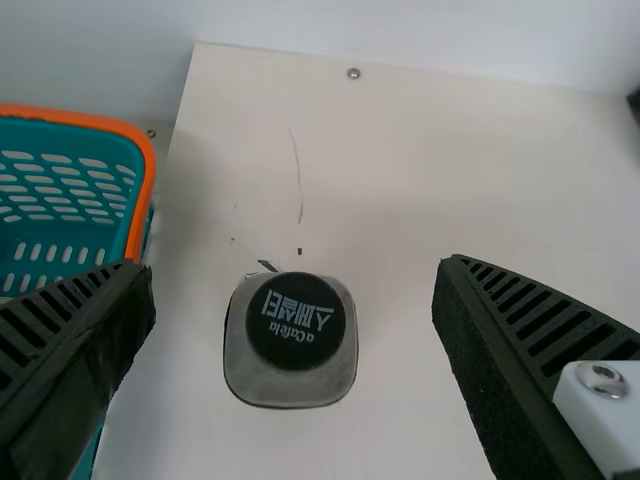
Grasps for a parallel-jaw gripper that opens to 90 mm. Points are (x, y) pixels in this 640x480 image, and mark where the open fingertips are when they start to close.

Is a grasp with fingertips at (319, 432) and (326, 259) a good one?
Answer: Yes

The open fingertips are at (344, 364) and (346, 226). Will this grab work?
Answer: No

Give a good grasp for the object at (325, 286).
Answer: [[284, 420], [305, 268]]

